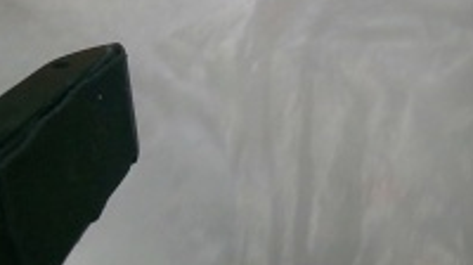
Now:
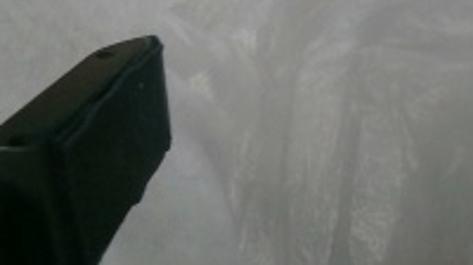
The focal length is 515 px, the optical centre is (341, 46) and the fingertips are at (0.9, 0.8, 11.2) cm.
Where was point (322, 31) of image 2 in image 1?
[284, 38]
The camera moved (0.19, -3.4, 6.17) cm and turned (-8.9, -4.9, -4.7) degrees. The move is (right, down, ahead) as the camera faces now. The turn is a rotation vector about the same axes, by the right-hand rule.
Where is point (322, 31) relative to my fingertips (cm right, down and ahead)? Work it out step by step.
Same point in image 1: (284, 38)
Lens distortion: small
Corrected for the turn = (284, 38) rotated by (8.9, 4.9, 4.7) degrees = (332, -45)
Disparity in y = -45 - 31 = -76 px
Pixels from centre = -45 - 46 = -91 px
Depth = (focal length · move down - pixels from centre · move ahead) / disparity = (515 · (-3.4) - (-91) · 6.17) / (-76) = (-1751 - (-561.47)) / (-76) = -1189.53 / (-76) = 15.7 cm
Right of the camera = (x - centre x) · depth / focal length = (322 - 341) · 15.7 / 515 = -0.6 cm
Down from the camera = (y - centre y) · depth / focal length = (31 - 46) · 15.7 / 515 = -0.5 cm
Offset = (right, down, depth) - fingertips = (-0.6, -0.5, 15.7) - (0.9, 0.8, 11.2) = (-1.5, -1.3, 4.5) cm
Between the fingers? no
